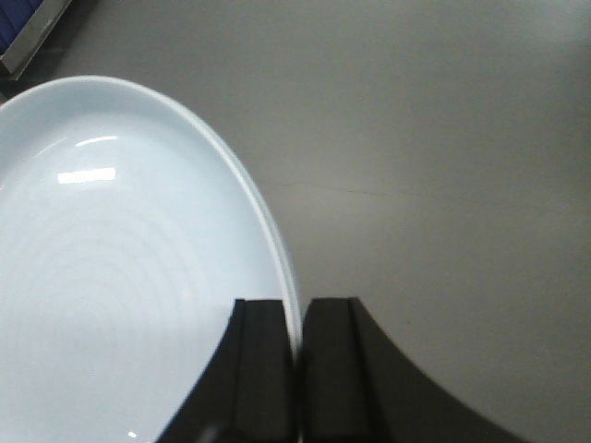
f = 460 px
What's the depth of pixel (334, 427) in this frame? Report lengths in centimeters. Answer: around 7.7 cm
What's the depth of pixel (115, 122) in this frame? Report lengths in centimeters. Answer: around 16.1 cm
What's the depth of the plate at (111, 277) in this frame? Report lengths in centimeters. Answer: around 15.8 cm
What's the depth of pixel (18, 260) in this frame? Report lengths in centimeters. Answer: around 16.7 cm
